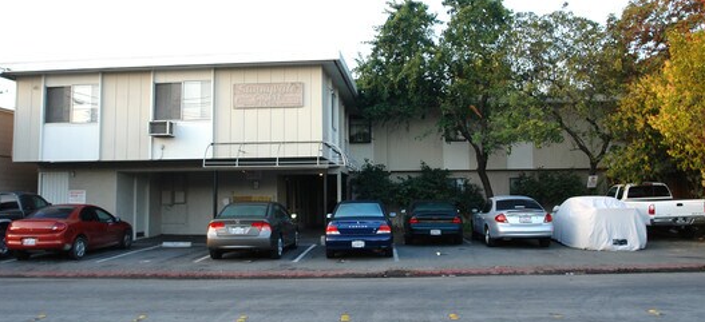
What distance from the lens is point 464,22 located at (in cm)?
2091

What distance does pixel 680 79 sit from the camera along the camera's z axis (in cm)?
1536

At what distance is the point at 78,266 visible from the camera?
13.5 metres

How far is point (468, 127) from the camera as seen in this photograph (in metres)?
23.4

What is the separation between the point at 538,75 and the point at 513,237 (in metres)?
7.76

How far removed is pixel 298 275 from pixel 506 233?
21.3 ft

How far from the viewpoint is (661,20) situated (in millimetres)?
22876

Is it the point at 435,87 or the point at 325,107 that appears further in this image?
the point at 435,87

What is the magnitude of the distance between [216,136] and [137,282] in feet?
23.9

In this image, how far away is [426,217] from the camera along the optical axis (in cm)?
1690

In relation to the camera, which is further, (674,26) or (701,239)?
(674,26)

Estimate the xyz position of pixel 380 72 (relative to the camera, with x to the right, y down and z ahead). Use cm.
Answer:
(110, -345, 2205)

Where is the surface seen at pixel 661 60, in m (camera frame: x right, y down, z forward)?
(11.16, -3.62, 20.21)

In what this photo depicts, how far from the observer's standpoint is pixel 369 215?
1408 centimetres

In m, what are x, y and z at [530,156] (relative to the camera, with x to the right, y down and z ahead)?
(7.76, -0.18, 24.56)

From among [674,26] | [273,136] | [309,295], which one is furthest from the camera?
[674,26]

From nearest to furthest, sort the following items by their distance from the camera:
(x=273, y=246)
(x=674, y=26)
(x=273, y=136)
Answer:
(x=273, y=246) → (x=273, y=136) → (x=674, y=26)

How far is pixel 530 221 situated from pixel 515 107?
17.6 ft

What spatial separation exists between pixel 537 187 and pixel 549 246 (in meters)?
7.68

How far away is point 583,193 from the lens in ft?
76.8

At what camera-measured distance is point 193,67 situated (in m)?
18.1

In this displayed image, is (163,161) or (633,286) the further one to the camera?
(163,161)

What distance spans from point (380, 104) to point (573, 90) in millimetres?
7203
